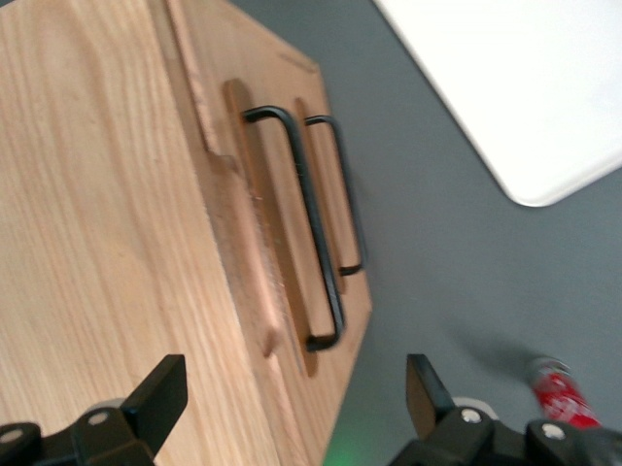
d(the surface at (416, 374), the black metal bar handle near (316, 218)) ... 5.4 inches
the surface at (532, 76) distance from viewpoint ... 16.6 inches
the surface at (269, 161) depth estimate ... 10.0 inches
the black metal bar handle near (316, 218) depth estimate ... 9.6 inches
lens-to-surface at (416, 374) distance ... 4.8 inches
nearer to lens (the surface at (477, 208) / the surface at (549, 436)) ... the surface at (549, 436)
the surface at (491, 241) range from camera ... 18.9 inches
viewer distance to the surface at (379, 299) ... 21.3 inches
